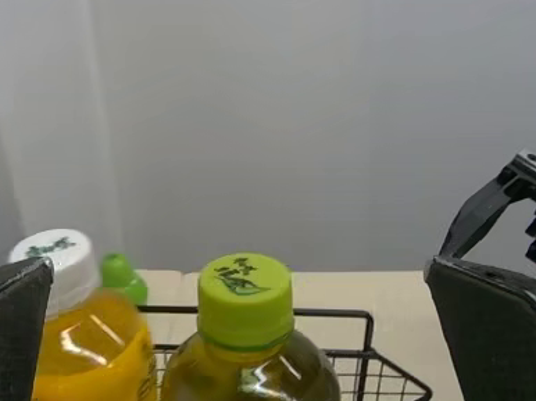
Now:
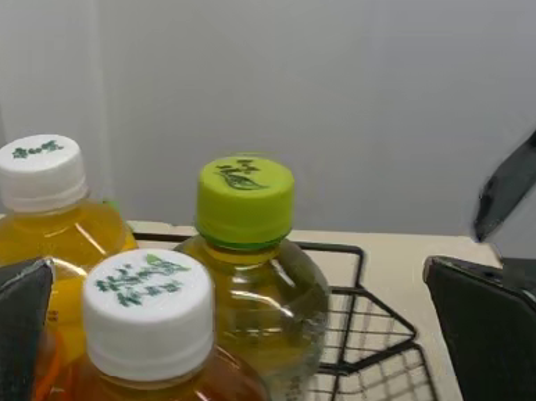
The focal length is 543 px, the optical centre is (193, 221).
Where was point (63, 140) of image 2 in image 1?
[75, 236]
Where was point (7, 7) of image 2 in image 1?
[10, 69]
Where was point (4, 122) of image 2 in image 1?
[11, 179]
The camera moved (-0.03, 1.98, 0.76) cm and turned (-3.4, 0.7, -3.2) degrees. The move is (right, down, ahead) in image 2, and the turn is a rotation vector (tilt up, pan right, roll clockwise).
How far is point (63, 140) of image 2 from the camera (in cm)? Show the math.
Match in image 1: (75, 236)
Lens distortion: small
Corrected for the turn = (75, 236) rotated by (3.4, -0.7, 3.2) degrees = (68, 197)
Disparity in y = 197 − 140 = 57 px
Pixels from centre = 197 − 221 = -24 px
Depth = (focal length × move down − pixels from centre × move ahead) ÷ disparity = (543 × 1.98 − (-24) × 0.76) ÷ 57 = (1075.14 − (-18.24)) ÷ 57 = 1093.38 ÷ 57 = 19.2 cm
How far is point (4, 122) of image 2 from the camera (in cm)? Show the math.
Match in image 1: (11, 179)
Lens distortion: small
Corrected for the turn = (11, 179) rotated by (3.4, -0.7, 3.2) degrees = (6, 136)
Disparity in y = 136 − 122 = 14 px
Pixels from centre = 136 − 221 = -85 px
Depth = (focal length × move down − pixels from centre × move ahead) ÷ disparity = (543 × 1.98 − (-85) × 0.76) ÷ 14 = (1075.14 − (-64.6)) ÷ 14 = 1139.74 ÷ 14 = 81.4 cm
